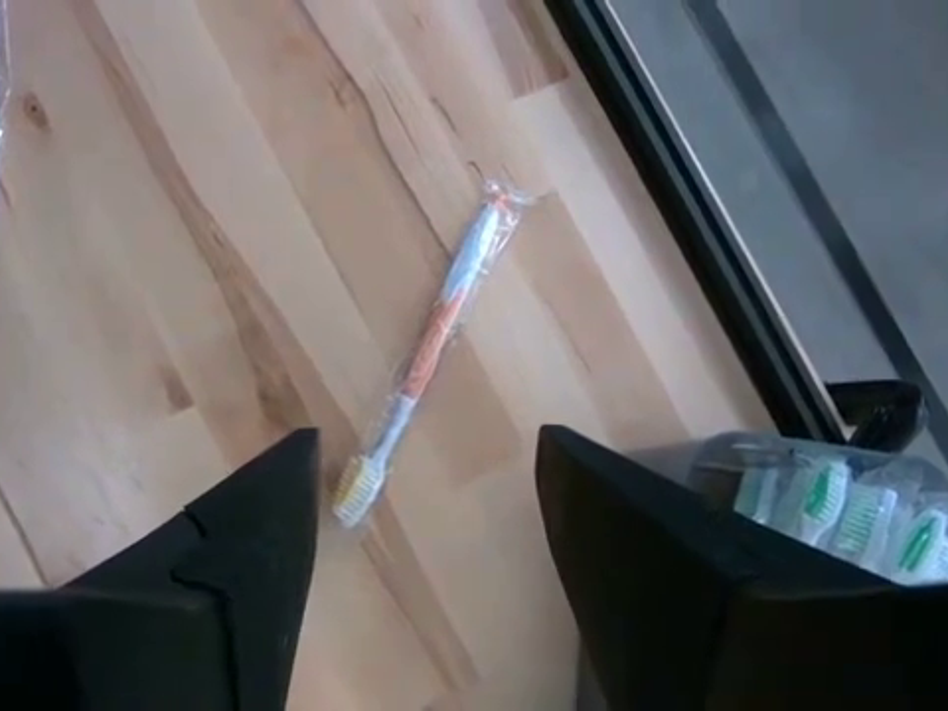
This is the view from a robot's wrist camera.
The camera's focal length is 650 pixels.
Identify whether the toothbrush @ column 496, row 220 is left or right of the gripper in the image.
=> right
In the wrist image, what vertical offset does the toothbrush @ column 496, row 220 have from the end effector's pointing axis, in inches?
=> 0.1 inches up
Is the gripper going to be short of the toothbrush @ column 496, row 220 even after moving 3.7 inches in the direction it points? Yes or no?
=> yes
